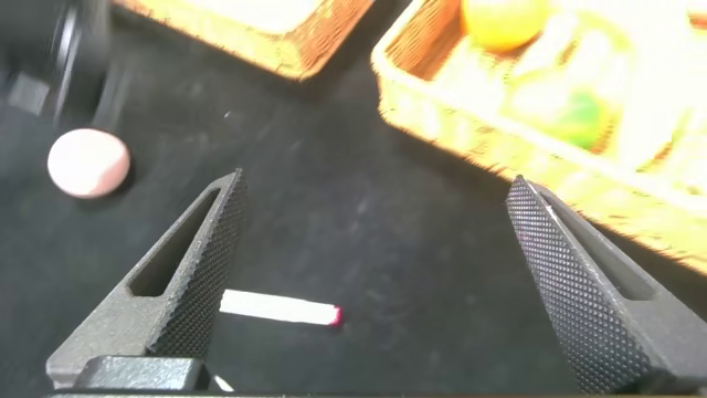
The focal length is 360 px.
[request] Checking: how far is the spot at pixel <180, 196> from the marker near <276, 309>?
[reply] approx. 15.8 centimetres
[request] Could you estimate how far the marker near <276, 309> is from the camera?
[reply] approx. 29.2 centimetres
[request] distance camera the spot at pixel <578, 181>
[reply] approx. 25.3 centimetres
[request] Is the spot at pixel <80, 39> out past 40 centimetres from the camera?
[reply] nope
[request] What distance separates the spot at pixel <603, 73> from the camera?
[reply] approx. 32.3 centimetres
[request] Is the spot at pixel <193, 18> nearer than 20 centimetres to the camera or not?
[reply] nope
